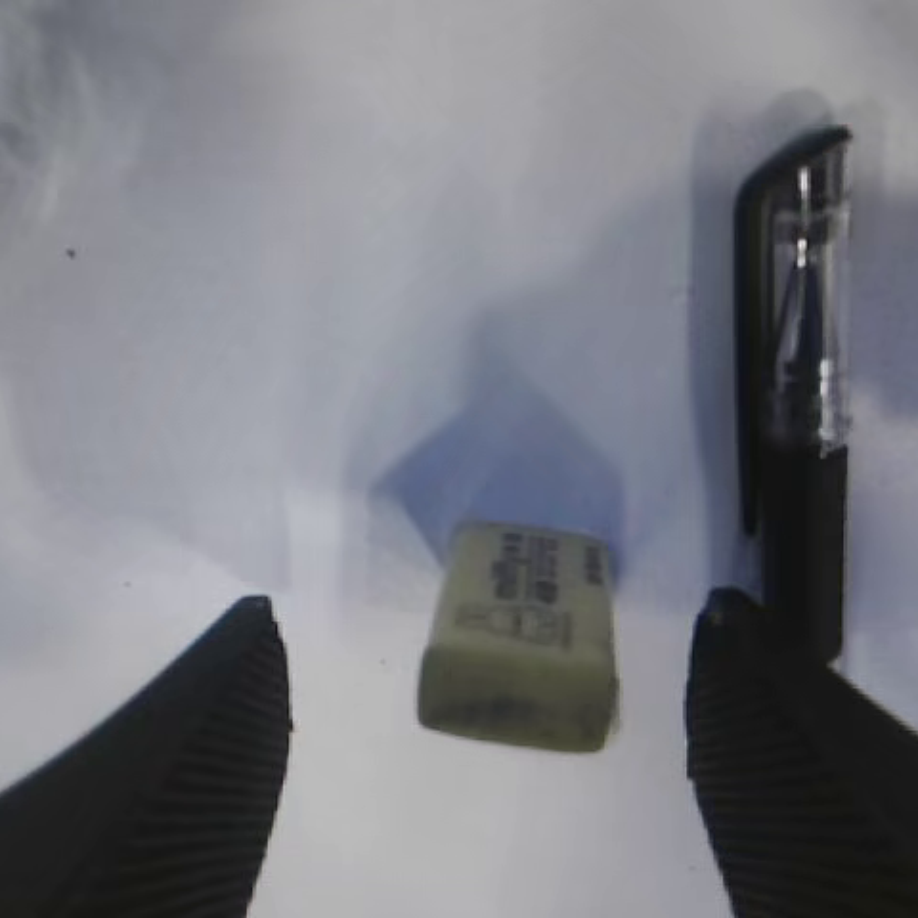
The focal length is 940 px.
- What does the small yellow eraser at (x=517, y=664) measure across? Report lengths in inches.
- The breadth of the small yellow eraser at (x=517, y=664) is about 0.8 in.
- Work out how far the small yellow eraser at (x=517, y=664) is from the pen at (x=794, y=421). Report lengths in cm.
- The distance from the small yellow eraser at (x=517, y=664) to the pen at (x=794, y=421) is 4.5 cm.
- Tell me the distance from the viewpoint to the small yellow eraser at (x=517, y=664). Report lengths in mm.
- The distance from the camera to the small yellow eraser at (x=517, y=664) is 104 mm.
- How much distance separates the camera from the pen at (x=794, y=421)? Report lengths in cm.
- The camera is separated from the pen at (x=794, y=421) by 11.6 cm.
